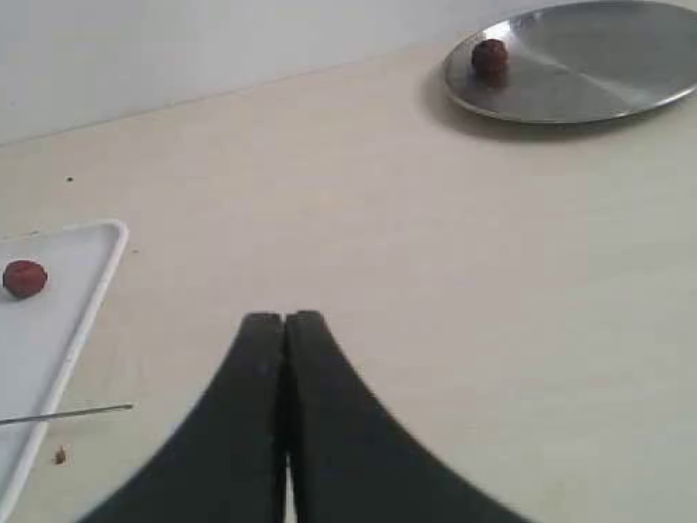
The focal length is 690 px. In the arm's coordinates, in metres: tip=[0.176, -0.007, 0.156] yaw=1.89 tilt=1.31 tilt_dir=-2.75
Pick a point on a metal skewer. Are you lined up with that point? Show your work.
Metal skewer: pixel (122, 407)
Where the gripper would land, going straight down: below the image
Offset right in the image: about -0.134 m
Offset up in the image: about 0.153 m
Image right, in the arm's axes = (cos(yaw), sin(yaw)) = (cos(1.89), sin(1.89)) = (-0.314, 0.949)
Image up, in the arm's axes = (-sin(yaw), cos(yaw)) = (-0.949, -0.314)
Move = offset right * image right + offset up * image up = -0.134 * (-0.314, 0.949) + 0.153 * (-0.949, -0.314) = (-0.103, -0.175) m
Goal = tip + move = (0.176, -0.007) + (-0.103, -0.175) = (0.073, -0.182) m
Distance to move = sqrt((-0.103)^2 + (-0.175)^2) = 0.203 m
Lined up (within 0.02 m)? 0.203 >= 0.02, so no
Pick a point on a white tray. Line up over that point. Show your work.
White tray: pixel (10, 351)
Where the gripper would land, going straight down: below the image
Offset right in the image: about -0.222 m
Offset up in the image: about 0.212 m
Image right, in the arm's axes = (cos(yaw), sin(yaw)) = (cos(1.89), sin(1.89)) = (-0.314, 0.949)
Image up, in the arm's axes = (-sin(yaw), cos(yaw)) = (-0.949, -0.314)
Move = offset right * image right + offset up * image up = -0.222 * (-0.314, 0.949) + 0.212 * (-0.949, -0.314) = (-0.131, -0.277) m
Goal = tip + move = (0.176, -0.007) + (-0.131, -0.277) = (0.045, -0.284) m
Distance to move = sqrt((-0.131)^2 + (-0.277)^2) = 0.306 m
Already lined up (within 0.02 m)? 0.306 >= 0.02, so no
